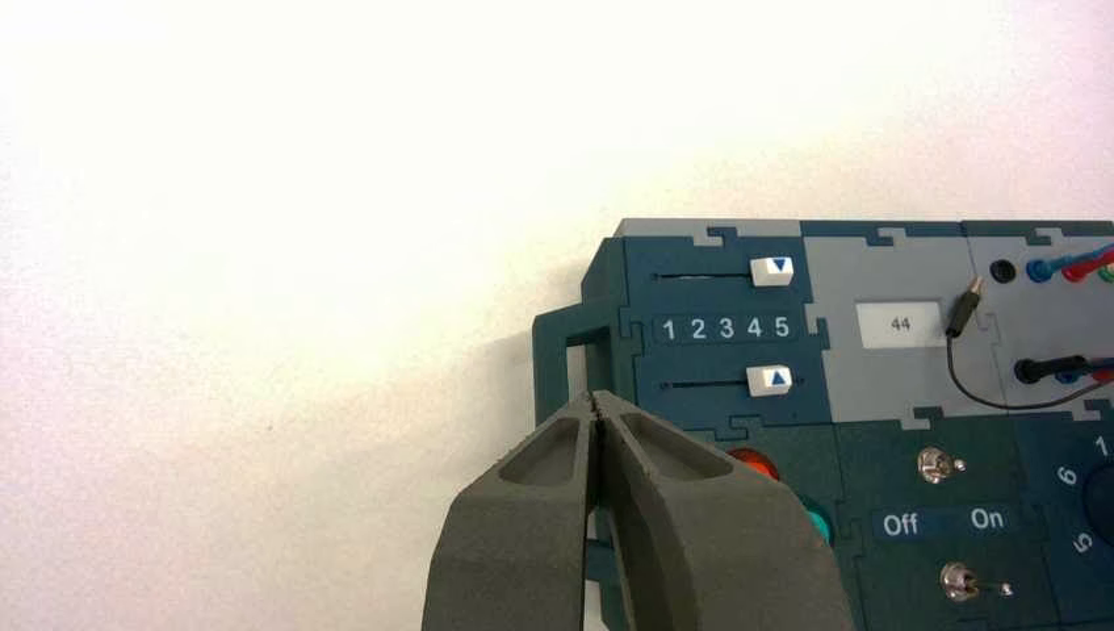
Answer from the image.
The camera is 350 mm above the tabletop.
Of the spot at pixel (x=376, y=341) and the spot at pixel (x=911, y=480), the spot at pixel (x=911, y=480) is higher.
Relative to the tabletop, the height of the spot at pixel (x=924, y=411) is 84 mm.
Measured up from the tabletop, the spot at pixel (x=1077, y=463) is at 85 mm.
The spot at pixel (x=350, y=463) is 0 mm above the tabletop.
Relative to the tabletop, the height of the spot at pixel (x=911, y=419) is 84 mm.
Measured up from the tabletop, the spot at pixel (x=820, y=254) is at 83 mm.
